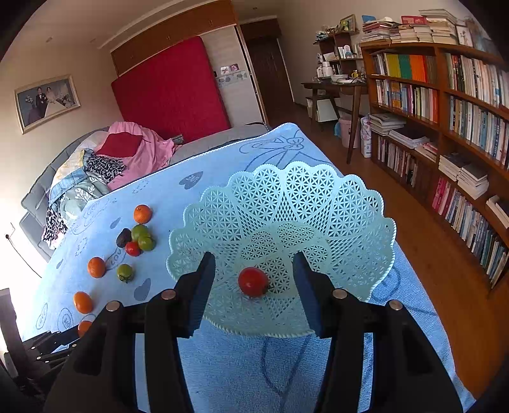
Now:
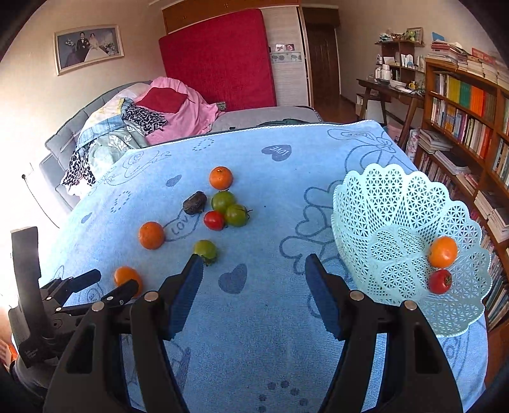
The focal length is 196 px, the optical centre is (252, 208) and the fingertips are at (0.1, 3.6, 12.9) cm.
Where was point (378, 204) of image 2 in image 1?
[253, 207]
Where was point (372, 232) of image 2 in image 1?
[247, 235]
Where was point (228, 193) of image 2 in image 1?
[142, 226]
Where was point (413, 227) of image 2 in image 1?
[301, 219]
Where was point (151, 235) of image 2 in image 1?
[95, 267]
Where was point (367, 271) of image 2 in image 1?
[230, 271]
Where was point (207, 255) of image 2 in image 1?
[124, 275]
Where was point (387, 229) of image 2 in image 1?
[266, 228]
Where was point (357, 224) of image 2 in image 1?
[226, 231]
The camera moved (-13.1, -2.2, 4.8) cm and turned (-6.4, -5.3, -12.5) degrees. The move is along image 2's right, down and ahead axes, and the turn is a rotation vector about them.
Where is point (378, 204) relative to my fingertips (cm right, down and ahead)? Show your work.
In image 1: (253, 207)
Lens distortion: too large to triangulate
Depth by eye ~ 21.3 cm
Right of the camera ~ 16.1 cm
Down from the camera ~ -0.5 cm
From the fingertips = (right, down, depth) - fingertips = (16.1, -0.5, 21.3) - (0.1, 3.6, 12.9) = (16.0, -4.1, 8.4) cm
Would closing now pinch that exact spot? no
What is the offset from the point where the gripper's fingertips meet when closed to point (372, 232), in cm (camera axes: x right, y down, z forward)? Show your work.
In image 1: (247, 235)
Lens distortion: too large to triangulate
Depth by eye ~ 20.2 cm
Right of the camera ~ 14.4 cm
Down from the camera ~ 2.9 cm
From the fingertips = (right, down, depth) - fingertips = (14.4, 2.9, 20.2) - (0.1, 3.6, 12.9) = (14.3, -0.7, 7.3) cm
Would closing now pinch that exact spot? no
